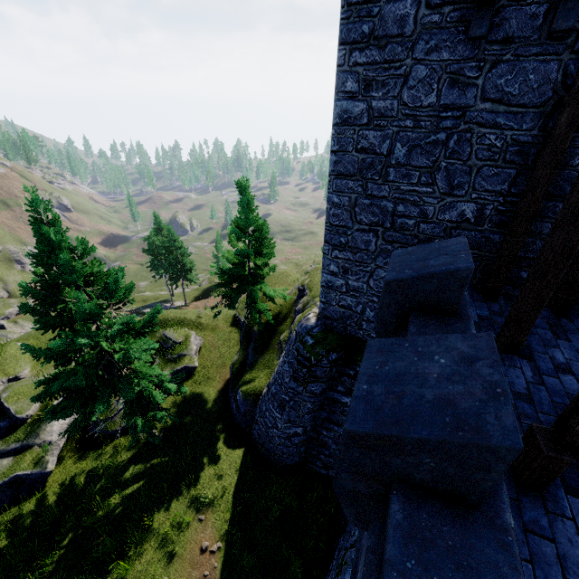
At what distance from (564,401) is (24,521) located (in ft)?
62.0

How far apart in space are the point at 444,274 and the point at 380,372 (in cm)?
237

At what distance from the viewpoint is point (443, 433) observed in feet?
7.50

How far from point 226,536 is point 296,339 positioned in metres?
8.07

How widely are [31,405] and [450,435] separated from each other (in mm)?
19539

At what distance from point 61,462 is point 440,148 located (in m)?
20.7

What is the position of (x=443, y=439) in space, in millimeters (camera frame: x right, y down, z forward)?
(1211, 1176, 2273)

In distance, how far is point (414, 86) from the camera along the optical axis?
645cm

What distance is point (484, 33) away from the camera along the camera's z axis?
546 centimetres

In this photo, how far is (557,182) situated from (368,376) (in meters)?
6.47

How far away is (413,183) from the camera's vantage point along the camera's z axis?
7.34m

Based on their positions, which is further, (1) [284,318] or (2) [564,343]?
(1) [284,318]

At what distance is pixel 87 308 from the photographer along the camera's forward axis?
31.2ft

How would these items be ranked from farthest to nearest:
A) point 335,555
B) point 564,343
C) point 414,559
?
1. point 335,555
2. point 564,343
3. point 414,559

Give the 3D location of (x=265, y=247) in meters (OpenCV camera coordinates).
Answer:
(-1.41, -2.48, 17.06)

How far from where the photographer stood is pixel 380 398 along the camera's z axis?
2.81m

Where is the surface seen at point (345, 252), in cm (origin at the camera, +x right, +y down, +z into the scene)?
(176, -116, 915)

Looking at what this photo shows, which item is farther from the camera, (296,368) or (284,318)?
(284,318)

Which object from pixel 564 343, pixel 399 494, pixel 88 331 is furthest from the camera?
pixel 88 331

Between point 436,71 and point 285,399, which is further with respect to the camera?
point 285,399

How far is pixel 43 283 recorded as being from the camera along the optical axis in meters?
9.91

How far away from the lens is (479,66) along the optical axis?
583cm

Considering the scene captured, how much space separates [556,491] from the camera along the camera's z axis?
3602mm
